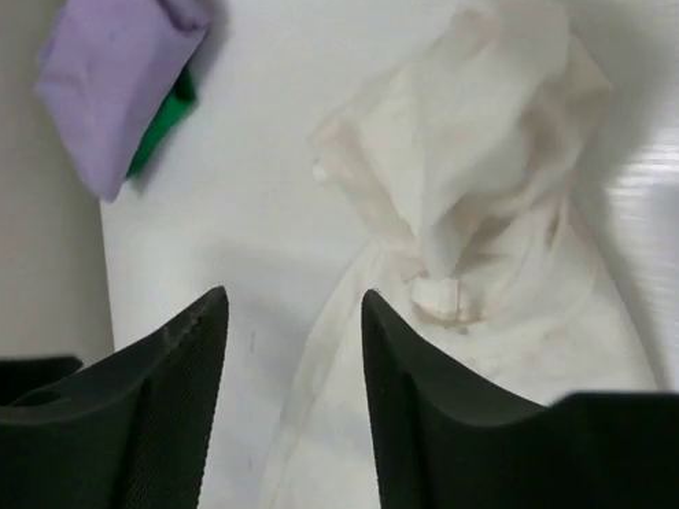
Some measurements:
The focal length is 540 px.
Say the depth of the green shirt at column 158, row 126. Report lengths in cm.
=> 51.4cm
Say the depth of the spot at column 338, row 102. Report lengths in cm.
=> 37.0cm
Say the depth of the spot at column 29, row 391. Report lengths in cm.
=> 36.4cm
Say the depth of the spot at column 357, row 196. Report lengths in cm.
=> 33.0cm
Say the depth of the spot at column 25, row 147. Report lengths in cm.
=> 66.6cm
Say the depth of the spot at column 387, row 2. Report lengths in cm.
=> 32.8cm
